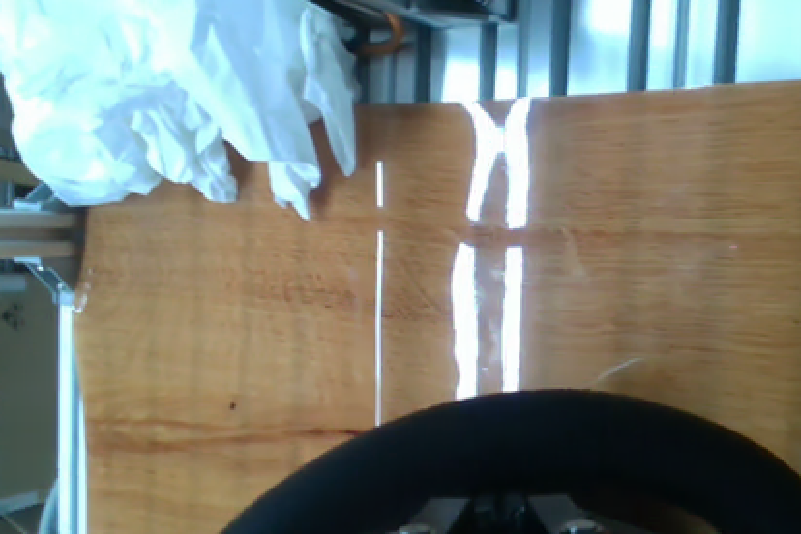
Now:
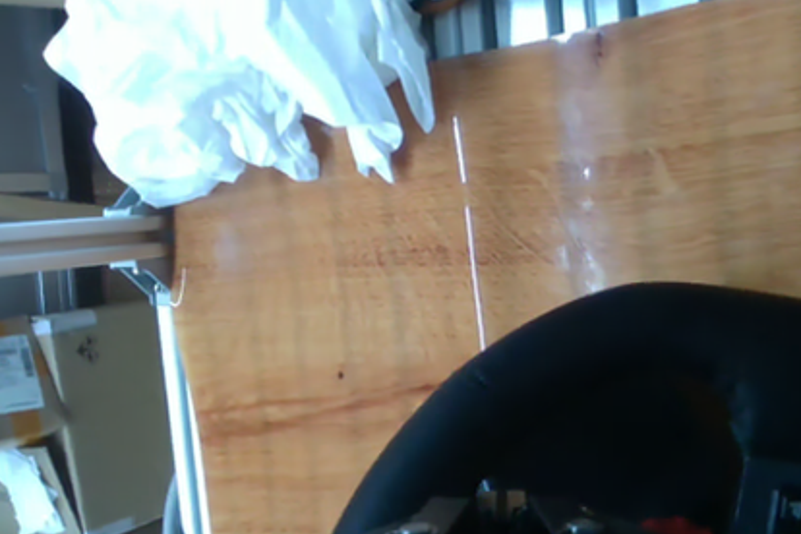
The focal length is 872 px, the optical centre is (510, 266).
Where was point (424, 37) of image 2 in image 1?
[356, 79]
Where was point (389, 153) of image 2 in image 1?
[308, 190]
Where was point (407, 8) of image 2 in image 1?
[340, 49]
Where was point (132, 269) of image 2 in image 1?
[37, 266]
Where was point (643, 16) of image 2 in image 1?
[571, 96]
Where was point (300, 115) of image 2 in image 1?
[220, 138]
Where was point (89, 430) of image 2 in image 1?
[4, 399]
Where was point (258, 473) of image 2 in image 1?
[138, 491]
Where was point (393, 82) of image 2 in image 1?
[316, 121]
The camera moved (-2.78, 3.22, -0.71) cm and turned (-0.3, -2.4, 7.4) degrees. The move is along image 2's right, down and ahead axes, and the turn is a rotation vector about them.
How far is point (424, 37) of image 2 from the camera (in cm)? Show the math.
Match in image 1: (356, 79)
Lens distortion: small
Corrected for the turn = (356, 79) rotated by (0.3, 2.4, -7.4) degrees = (370, 94)
Disparity in y = 94 − 37 = 57 px
Pixels from centre = 94 − 266 = -172 px
Depth = (focal length × move down − pixels from centre × move ahead) ÷ disparity = (872 × 3.22 − (-172) × (-0.71)) ÷ 57 = (2807.84 − 122.12) ÷ 57 = 2685.72 ÷ 57 = 47.1 cm
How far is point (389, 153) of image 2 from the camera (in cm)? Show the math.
Match in image 1: (308, 190)
Lens distortion: small
Corrected for the turn = (308, 190) rotated by (0.3, 2.4, -7.4) degrees = (338, 210)
Disparity in y = 210 − 153 = 57 px
Pixels from centre = 210 − 266 = -56 px
Depth = (focal length × move down − pixels from centre × move ahead) ÷ disparity = (872 × 3.22 − (-56) × (-0.71)) ÷ 57 = (2807.84 − 39.76) ÷ 57 = 2768.08 ÷ 57 = 48.6 cm
